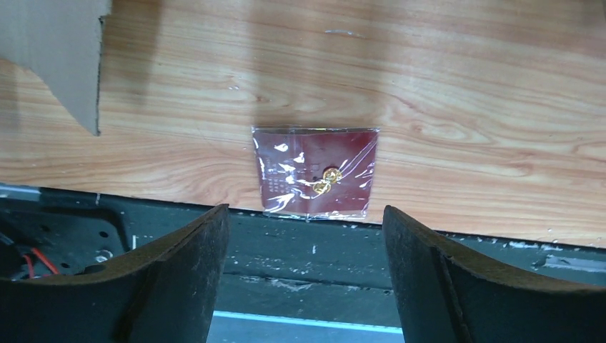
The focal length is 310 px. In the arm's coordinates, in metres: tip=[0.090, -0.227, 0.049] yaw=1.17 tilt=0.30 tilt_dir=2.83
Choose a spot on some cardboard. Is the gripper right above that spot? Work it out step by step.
Cardboard: at (51, 28)
Spot straight below the gripper: (307, 164)
Offset right in the picture ≈ -0.111 m
Offset up in the picture ≈ 0.075 m
Picture right, in the arm's axes = (cos(yaw), sin(yaw)) = (cos(1.17), sin(1.17)) = (0.390, 0.921)
Picture up, in the arm's axes = (-sin(yaw), cos(yaw)) = (-0.921, 0.390)
Move = offset right × picture right + offset up × picture up = -0.111 × (0.390, 0.921) + 0.075 × (-0.921, 0.390) = (-0.112, -0.073) m
New position = tip + move = (0.090, -0.227) + (-0.112, -0.073) = (-0.022, -0.300) m
Length of the move = √((-0.112)² + (-0.073)²) = 0.134 m
Lined up (within 0.02 m)? 0.134 ≥ 0.02, so no
